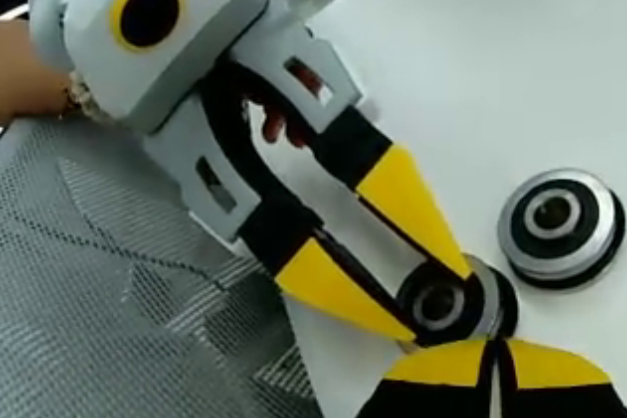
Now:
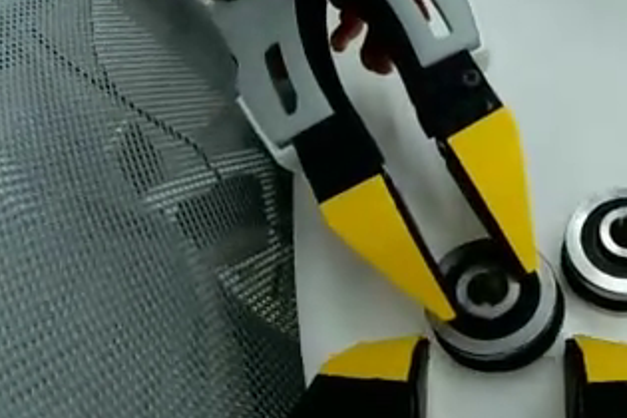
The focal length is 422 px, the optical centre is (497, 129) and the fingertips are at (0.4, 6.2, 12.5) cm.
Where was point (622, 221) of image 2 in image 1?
[543, 207]
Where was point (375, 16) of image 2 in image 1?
[275, 103]
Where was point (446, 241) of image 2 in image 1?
[399, 274]
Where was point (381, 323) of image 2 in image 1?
[376, 363]
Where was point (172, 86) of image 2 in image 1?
[151, 222]
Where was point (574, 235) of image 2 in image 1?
[506, 232]
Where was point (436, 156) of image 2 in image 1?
[361, 205]
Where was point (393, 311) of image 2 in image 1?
[378, 349]
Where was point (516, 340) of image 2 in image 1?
[474, 340]
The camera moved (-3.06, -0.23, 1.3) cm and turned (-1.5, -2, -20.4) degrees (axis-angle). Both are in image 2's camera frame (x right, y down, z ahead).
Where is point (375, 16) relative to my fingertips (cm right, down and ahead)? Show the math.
Same point in image 1: (275, 103)
Lens distortion: too large to triangulate
Depth by eye ~ 13.6 cm
Right of the camera ~ -4.2 cm
Down from the camera ~ -3.8 cm
From the fingertips = (right, down, depth) - fingertips = (-4.2, -3.8, 13.6) - (0.4, 6.2, 12.5) = (-4.6, -10.0, 1.1) cm
Between the fingers? no
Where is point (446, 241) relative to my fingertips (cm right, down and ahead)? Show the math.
Same point in image 1: (399, 274)
Lens distortion: too large to triangulate
Depth by eye ~ 16.0 cm
Right of the camera ~ -2.0 cm
Down from the camera ~ 4.4 cm
From the fingertips = (right, down, depth) - fingertips = (-2.0, 4.4, 16.0) - (0.4, 6.2, 12.5) = (-2.4, -1.8, 3.5) cm
Between the fingers? no
